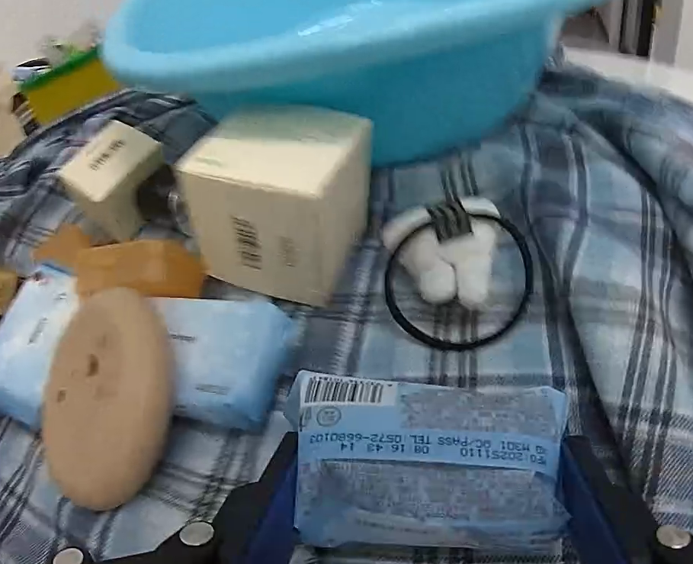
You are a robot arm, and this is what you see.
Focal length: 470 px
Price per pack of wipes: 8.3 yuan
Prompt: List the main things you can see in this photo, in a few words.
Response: Basin, boxes, packets, oval object, black ring, plaid cloth

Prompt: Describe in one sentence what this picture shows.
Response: A gripper holds a light blue printed packet above a plaid cloth scattered with cream boxes, another blue packet, a beige oval object and a black ring, with a blue basin behind.

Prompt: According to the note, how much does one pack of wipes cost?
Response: 8.3 yuan

Prompt: Which sits closer to the camera, the spot at [400, 242] or the blue packet @ [429, 460], in this frame?
Response: the blue packet @ [429, 460]

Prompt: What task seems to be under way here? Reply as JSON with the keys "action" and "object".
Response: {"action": "gripping", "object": "printed packet"}

Prompt: What depth does the camera see the spot at [258, 285] at?
Response: about 0.193 metres

